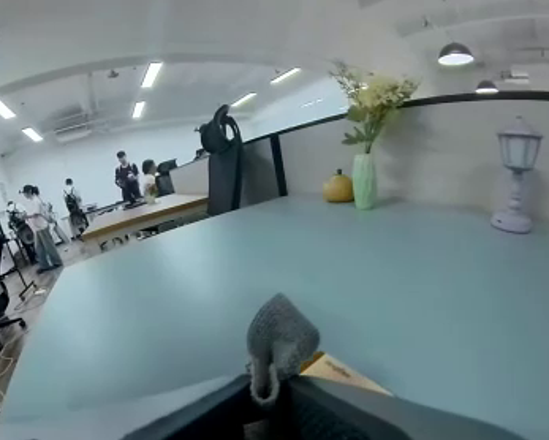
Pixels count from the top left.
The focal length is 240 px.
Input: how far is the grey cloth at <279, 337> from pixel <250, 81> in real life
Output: Looks like 218.0 inches.
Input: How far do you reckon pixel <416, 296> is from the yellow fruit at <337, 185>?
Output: Just about 18.2 inches.
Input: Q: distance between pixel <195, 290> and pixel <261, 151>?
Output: approx 32.5 inches
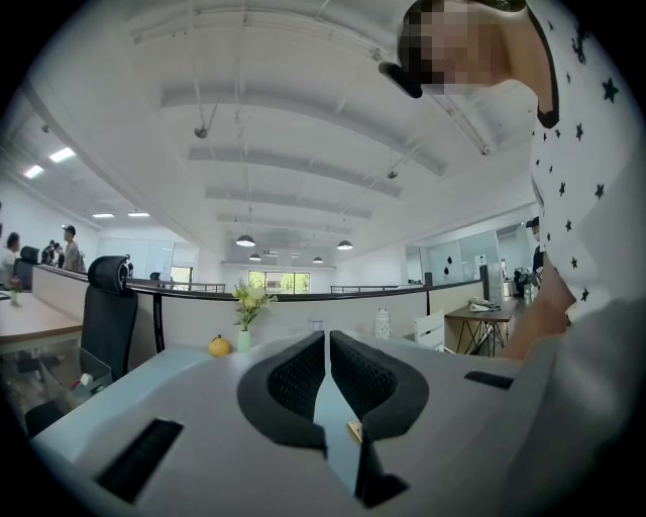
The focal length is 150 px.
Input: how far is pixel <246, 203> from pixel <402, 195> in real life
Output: Looks like 184.3 inches.
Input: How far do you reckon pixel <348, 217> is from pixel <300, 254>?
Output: Just about 101.8 inches.
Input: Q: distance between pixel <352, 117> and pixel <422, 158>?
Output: approx 68.7 inches
